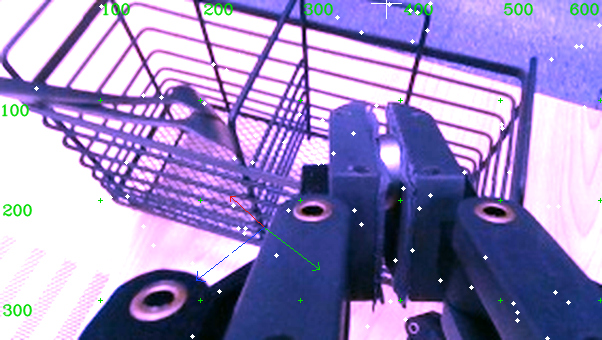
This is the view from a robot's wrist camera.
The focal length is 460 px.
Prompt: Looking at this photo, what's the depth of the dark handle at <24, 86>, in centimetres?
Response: 18.8 cm

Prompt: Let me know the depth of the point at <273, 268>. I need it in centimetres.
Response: 6.5 cm

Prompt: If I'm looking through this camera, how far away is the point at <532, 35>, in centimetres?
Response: 115.2 cm

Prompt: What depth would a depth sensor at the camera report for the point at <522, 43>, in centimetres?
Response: 114.2 cm

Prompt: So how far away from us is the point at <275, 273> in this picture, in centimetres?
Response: 6.5 cm

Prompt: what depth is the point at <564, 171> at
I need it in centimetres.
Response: 30.1 cm

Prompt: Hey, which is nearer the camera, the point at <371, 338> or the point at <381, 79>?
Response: The point at <371, 338>

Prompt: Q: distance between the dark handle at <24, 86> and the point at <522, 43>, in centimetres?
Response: 121.2 cm

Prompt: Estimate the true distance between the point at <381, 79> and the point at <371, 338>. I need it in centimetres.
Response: 18.7 cm

